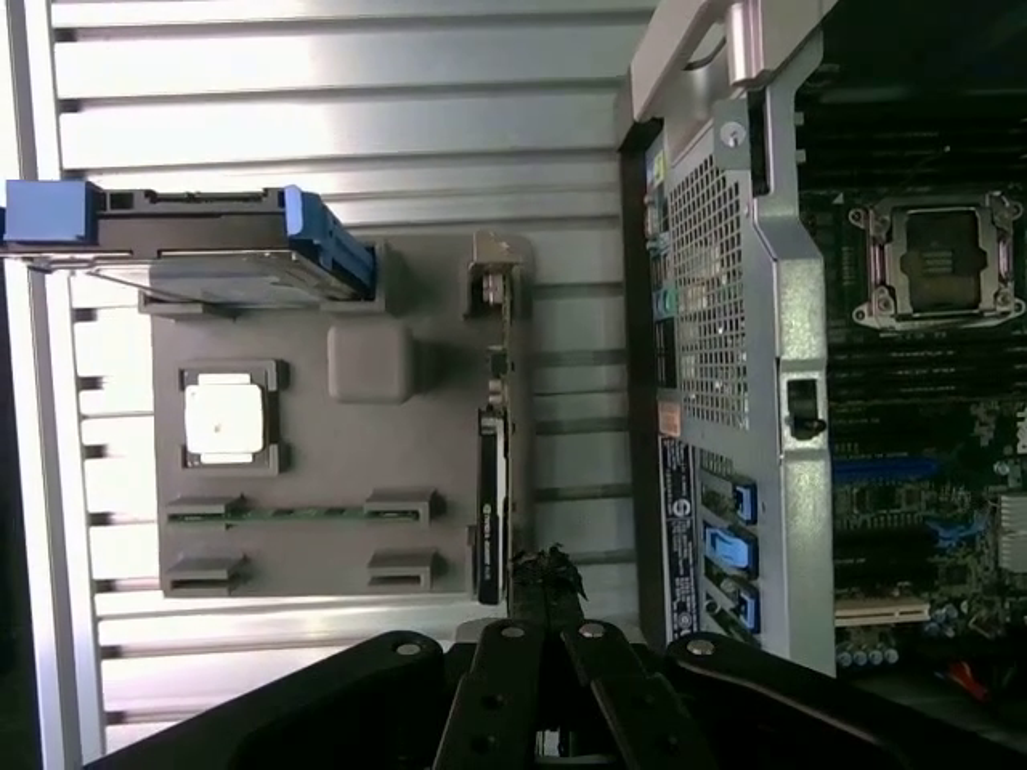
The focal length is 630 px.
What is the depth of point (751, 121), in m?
0.22
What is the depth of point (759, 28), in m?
0.21
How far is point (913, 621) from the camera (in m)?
0.36
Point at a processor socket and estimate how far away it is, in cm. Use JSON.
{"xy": [939, 249], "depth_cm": 35.6}
